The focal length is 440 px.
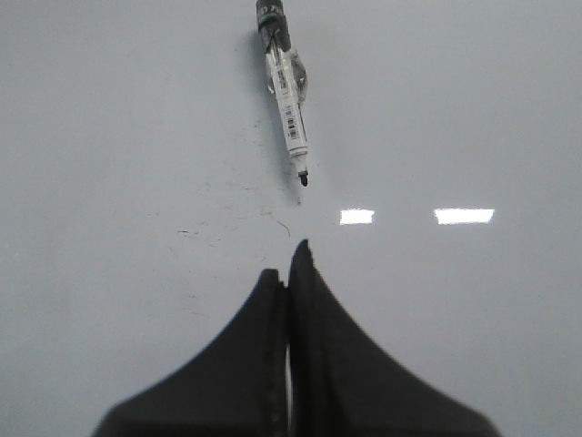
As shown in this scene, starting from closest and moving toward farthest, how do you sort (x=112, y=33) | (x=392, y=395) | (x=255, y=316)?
(x=392, y=395), (x=255, y=316), (x=112, y=33)

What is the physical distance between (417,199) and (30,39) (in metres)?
0.310

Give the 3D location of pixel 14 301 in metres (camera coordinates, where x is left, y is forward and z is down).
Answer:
(0.196, 0.317, 0.073)

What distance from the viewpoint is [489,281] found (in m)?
0.312

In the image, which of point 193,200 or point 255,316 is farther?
point 193,200

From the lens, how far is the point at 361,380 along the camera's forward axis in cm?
6.9

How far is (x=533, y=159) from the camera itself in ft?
1.053

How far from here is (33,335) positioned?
315 mm

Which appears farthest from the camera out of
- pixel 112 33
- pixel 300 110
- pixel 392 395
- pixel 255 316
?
pixel 112 33

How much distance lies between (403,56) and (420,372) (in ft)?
0.733

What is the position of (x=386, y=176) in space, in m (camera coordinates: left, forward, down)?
(-0.068, 0.319, -0.016)

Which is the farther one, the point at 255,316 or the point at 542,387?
the point at 542,387

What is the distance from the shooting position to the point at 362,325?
0.311 metres

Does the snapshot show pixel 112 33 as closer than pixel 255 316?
No

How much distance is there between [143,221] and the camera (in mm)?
320

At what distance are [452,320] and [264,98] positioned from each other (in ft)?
0.674

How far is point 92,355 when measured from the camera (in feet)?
1.026

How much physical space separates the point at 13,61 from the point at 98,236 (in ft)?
0.484

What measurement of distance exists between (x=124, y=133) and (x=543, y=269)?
313mm

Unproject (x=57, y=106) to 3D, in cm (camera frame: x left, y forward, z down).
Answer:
(17.2, 33.0, -6.7)

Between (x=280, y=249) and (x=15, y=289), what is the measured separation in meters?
0.190

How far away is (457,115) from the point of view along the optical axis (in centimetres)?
32.3

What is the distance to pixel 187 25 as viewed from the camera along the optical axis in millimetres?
335
